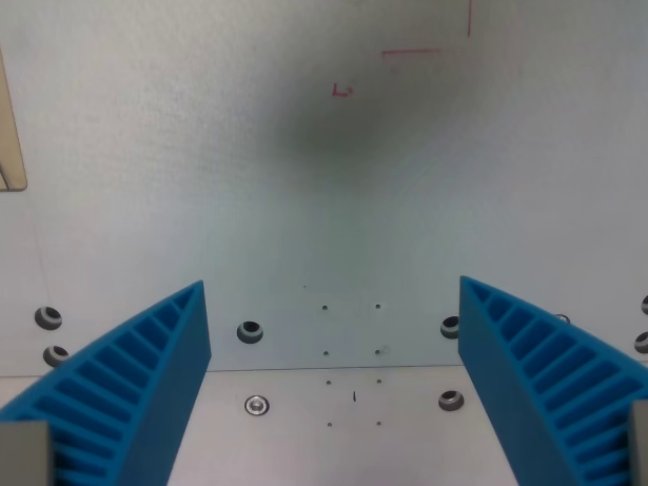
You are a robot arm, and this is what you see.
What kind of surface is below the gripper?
It is a smooth, pale grey-white surface with holes in it and a seam running across.

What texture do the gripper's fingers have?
Parallel raised ridges

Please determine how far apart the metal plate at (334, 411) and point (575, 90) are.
26.8 cm

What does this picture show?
Two blue ribbed gripper fingers reach over a mostly empty pale surface with holes and a few red marks, and part of a tan object shows at the left edge.

